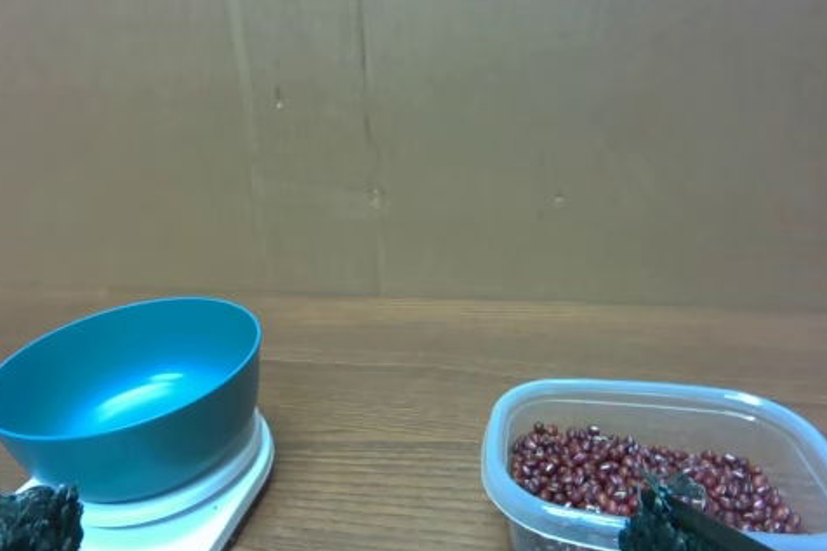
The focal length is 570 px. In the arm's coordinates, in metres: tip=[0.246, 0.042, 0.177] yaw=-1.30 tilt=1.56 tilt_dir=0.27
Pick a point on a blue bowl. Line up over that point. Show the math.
Blue bowl: at (117, 405)
Where the gripper would land: below the picture
Error right in the picture ≈ -0.190 m
Error up in the picture ≈ 0.270 m
Picture right, in the arm's axes = (cos(yaw), sin(yaw)) = (cos(-1.30), sin(-1.30)) = (0.267, -0.964)
Picture up, in the arm's axes = (-sin(yaw), cos(yaw)) = (0.964, 0.267)
Move = error right × picture right + error up × picture up = -0.190 × (0.267, -0.964) + 0.270 × (0.964, 0.267) = (0.210, 0.255) m
Target = tip + move = (0.246, 0.042) + (0.210, 0.255) = (0.456, 0.297) m
Length of the move = √(0.210² + 0.255²) = 0.330 m
Lined up before moving (within 0.02 m)? 0.330 ≥ 0.02, so no
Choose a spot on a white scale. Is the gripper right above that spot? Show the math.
White scale: at (157, 539)
Where the gripper would land: below the picture
Error right in the picture ≈ -0.128 m
Error up in the picture ≈ 0.160 m
Picture right, in the arm's axes = (cos(yaw), sin(yaw)) = (cos(-1.30), sin(-1.30)) = (0.267, -0.964)
Picture up, in the arm's axes = (-sin(yaw), cos(yaw)) = (0.964, 0.267)
Move = error right × picture right + error up × picture up = -0.128 × (0.267, -0.964) + 0.160 × (0.964, 0.267) = (0.120, 0.166) m
Target = tip + move = (0.246, 0.042) + (0.120, 0.166) = (0.366, 0.208) m
Length of the move = √(0.120² + 0.166²) = 0.205 m
Lined up (within 0.02 m)? 0.205 ≥ 0.02, so no
